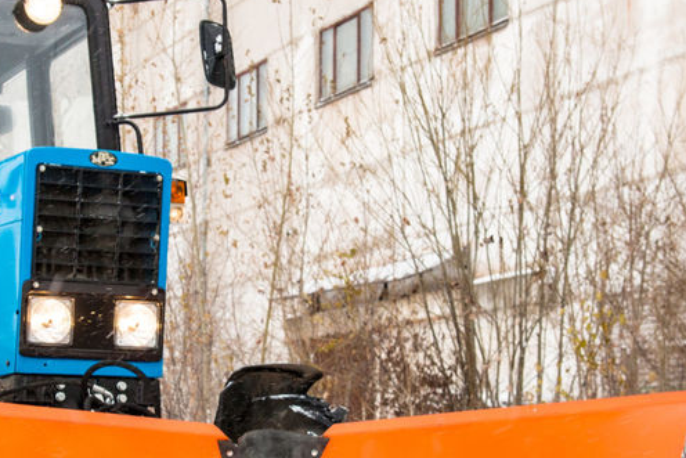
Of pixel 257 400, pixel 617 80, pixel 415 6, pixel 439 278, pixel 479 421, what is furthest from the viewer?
pixel 415 6

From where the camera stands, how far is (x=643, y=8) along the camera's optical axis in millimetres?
11275

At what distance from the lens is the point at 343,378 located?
939 cm

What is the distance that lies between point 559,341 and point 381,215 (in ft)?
11.8

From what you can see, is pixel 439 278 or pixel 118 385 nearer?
pixel 118 385

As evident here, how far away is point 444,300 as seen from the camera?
9307 mm

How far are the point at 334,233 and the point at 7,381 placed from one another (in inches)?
383

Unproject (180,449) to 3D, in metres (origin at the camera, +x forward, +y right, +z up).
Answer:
(3.25, -0.40, -0.54)

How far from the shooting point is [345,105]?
14.8 meters

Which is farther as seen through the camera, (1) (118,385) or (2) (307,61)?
(2) (307,61)

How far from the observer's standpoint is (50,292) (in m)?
3.79

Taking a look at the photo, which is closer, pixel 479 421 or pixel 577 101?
pixel 479 421

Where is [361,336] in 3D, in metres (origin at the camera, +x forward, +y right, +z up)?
(9.45, 0.13, -0.76)

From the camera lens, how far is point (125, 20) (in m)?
11.4

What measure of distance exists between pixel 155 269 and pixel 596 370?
17.5 ft

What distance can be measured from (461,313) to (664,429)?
5668 millimetres

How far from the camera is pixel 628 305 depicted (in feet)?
32.1

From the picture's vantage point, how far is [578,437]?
11.3 ft

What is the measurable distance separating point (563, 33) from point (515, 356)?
3792 mm

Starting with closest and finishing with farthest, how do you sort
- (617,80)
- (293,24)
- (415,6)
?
(617,80)
(415,6)
(293,24)

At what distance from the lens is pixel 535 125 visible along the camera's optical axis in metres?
9.51

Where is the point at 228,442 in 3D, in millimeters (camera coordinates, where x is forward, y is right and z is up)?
(3336, -286, -535)

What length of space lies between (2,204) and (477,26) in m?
9.24
